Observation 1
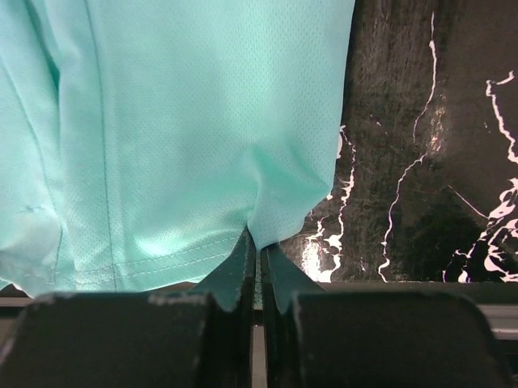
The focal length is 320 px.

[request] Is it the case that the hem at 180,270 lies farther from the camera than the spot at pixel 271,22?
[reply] yes
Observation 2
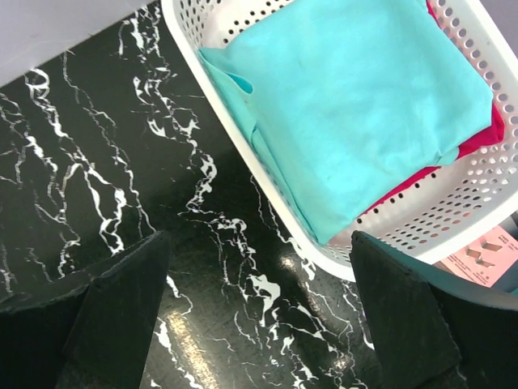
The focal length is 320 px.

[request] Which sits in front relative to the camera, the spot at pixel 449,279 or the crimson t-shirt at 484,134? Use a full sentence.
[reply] Looking at the spot at pixel 449,279 and the crimson t-shirt at 484,134, the camera sits closer to the spot at pixel 449,279.
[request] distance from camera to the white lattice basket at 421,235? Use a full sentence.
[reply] The z-distance from the camera to the white lattice basket at 421,235 is 0.295 m.
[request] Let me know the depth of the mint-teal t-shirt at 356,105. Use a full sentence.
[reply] The camera sees the mint-teal t-shirt at 356,105 at a depth of 0.319 m.
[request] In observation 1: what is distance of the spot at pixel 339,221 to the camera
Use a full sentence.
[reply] The spot at pixel 339,221 lies at roughly 0.180 m from the camera.
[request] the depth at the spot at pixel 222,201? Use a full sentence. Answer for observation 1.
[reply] The camera depth at the spot at pixel 222,201 is 0.150 m.
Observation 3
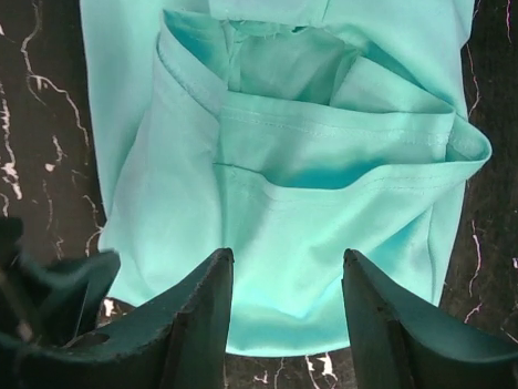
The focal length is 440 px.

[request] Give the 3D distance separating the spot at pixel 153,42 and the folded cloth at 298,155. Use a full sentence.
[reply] The 3D distance between the spot at pixel 153,42 and the folded cloth at 298,155 comes to 0.119 m.
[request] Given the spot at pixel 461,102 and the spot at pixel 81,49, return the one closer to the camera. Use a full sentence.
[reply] Weighing the spot at pixel 461,102 against the spot at pixel 81,49 for camera distance, the nearer is the spot at pixel 461,102.
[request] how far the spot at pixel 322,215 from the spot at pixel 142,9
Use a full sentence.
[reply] The spot at pixel 322,215 and the spot at pixel 142,9 are 0.170 m apart.
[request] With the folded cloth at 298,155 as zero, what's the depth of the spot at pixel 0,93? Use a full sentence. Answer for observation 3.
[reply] Taking the folded cloth at 298,155 as the reference, the spot at pixel 0,93 is farther away by 0.063 m.
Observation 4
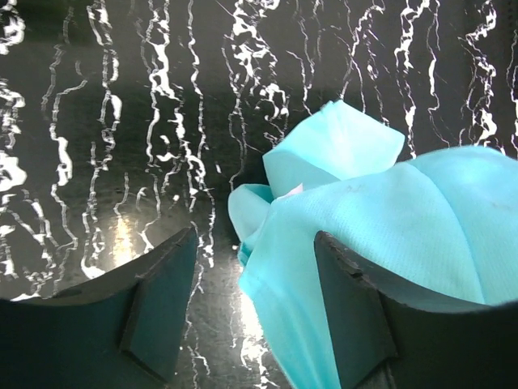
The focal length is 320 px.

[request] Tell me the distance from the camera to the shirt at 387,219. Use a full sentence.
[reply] The camera sees the shirt at 387,219 at a depth of 0.160 m.
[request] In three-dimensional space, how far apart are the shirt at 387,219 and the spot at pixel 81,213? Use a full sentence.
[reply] Going straight from the shirt at 387,219 to the spot at pixel 81,213 covers 0.321 m.
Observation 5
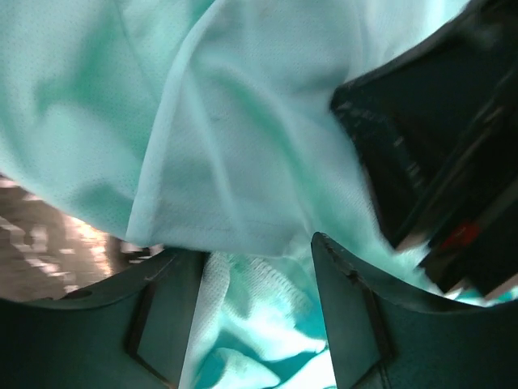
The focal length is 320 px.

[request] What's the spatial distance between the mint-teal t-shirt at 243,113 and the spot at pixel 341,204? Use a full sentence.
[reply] A string stretched from the mint-teal t-shirt at 243,113 to the spot at pixel 341,204 would measure 0.062 m.
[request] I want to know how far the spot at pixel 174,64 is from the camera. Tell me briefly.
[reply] The spot at pixel 174,64 sits 0.117 m from the camera.
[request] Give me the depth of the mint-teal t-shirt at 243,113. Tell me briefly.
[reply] The depth of the mint-teal t-shirt at 243,113 is 0.131 m.
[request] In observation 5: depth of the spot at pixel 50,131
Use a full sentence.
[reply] The camera's distance to the spot at pixel 50,131 comes out to 0.114 m.
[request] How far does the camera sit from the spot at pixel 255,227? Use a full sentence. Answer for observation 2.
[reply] Seen from the camera, the spot at pixel 255,227 lies at a depth of 0.353 m.
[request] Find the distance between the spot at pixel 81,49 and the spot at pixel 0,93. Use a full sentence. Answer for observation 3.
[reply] The 3D distance between the spot at pixel 81,49 and the spot at pixel 0,93 comes to 0.068 m.
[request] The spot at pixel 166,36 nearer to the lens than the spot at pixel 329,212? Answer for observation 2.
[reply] no
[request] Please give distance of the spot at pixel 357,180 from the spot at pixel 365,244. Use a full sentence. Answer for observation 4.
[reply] Measured in 3D, the distance from the spot at pixel 357,180 to the spot at pixel 365,244 is 0.046 m.
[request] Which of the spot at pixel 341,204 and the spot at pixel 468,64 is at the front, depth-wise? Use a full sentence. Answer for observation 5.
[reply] Between the spot at pixel 341,204 and the spot at pixel 468,64, the lens is nearest to the spot at pixel 468,64.
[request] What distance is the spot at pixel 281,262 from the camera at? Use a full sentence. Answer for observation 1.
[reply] The z-distance from the camera to the spot at pixel 281,262 is 0.102 m.
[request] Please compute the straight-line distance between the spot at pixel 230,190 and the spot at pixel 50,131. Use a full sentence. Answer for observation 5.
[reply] The distance separating the spot at pixel 230,190 and the spot at pixel 50,131 is roughly 0.070 m.
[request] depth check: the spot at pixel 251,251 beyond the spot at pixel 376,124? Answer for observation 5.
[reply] yes
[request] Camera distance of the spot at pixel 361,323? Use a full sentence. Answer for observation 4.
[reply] The distance from the camera to the spot at pixel 361,323 is 0.085 m.
